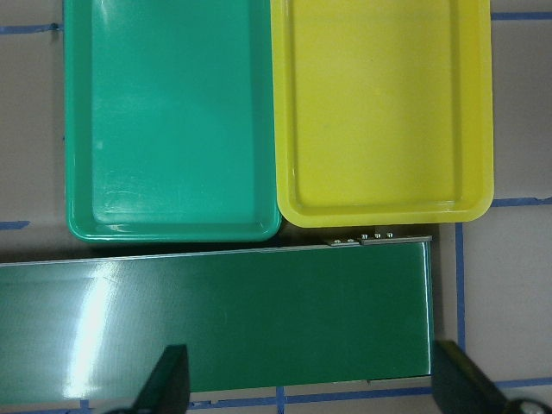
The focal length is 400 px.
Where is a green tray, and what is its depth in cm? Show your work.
Position in the image: (169, 138)
Edges: (66, 121), (272, 119)
Apparent size = sqrt((272 - 66)^2 + (121 - 119)^2) = 206 px
Actual size ≈ 24.4 cm
Distance = focal length * actual size / apparent size = 400 * 24.4 / 206 = 47.4 cm
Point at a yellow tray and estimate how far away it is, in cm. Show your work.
Position in the image: (384, 88)
Edges: (275, 113), (491, 108)
Apparent size = sqrt((491 - 275)^2 + (113 - 108)^2) = 216 px
Actual size ≈ 26.3 cm
Distance = focal length * actual size / apparent size = 400 * 26.3 / 216 = 48.7 cm
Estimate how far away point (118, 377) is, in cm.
43.3
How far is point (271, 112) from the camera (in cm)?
48.5
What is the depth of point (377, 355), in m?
0.444
